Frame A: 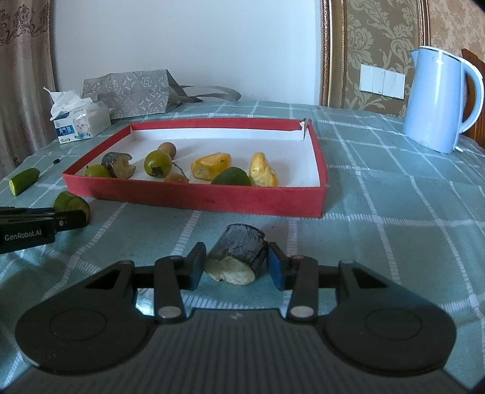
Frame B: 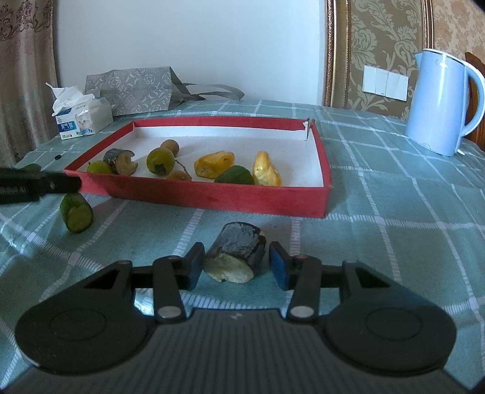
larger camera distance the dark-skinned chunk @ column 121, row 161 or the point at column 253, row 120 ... The point at column 253, row 120
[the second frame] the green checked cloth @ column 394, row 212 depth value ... 20.4 cm
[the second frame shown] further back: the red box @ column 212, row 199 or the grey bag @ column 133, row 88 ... The grey bag
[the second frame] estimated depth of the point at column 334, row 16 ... 48.0 cm
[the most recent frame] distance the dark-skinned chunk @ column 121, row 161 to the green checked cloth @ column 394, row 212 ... 32.9 cm
